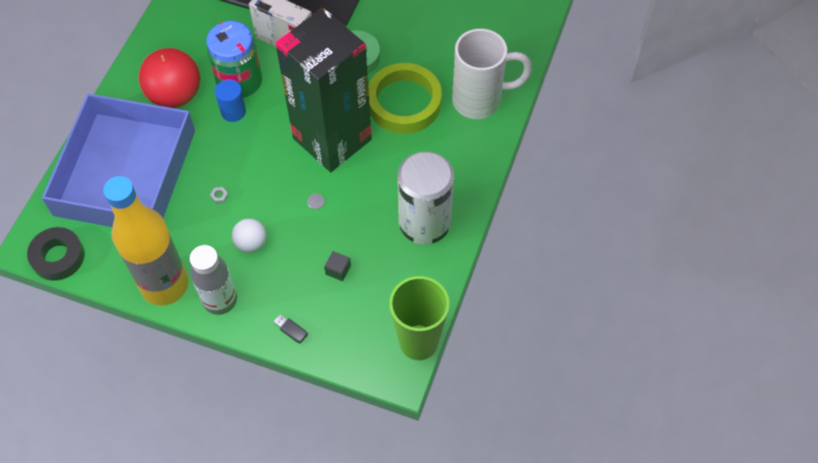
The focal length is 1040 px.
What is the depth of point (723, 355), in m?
2.123
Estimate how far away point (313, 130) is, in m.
1.308
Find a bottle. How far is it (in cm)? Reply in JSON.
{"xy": [145, 245], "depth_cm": 115.1}
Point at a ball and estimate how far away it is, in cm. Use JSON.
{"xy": [249, 235], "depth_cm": 127.7}
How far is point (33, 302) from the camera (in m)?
2.183
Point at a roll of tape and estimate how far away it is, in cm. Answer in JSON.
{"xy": [50, 242], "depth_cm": 130.4}
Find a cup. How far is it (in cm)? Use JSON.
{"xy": [419, 312], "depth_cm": 123.1}
